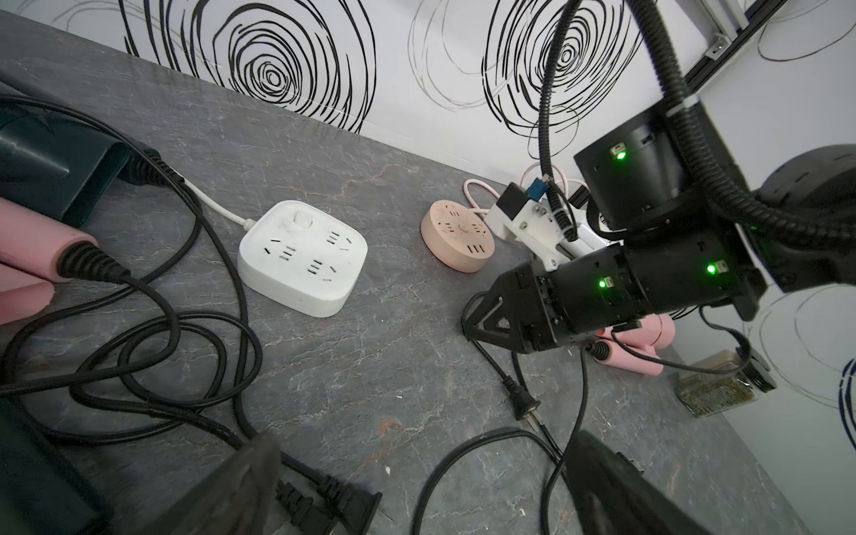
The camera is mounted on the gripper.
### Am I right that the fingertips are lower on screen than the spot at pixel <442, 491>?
no

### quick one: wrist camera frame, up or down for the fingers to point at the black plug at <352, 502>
down

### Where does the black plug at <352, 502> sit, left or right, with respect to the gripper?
left

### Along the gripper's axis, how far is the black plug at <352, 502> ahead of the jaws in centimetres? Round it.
5

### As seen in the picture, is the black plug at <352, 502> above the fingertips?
no

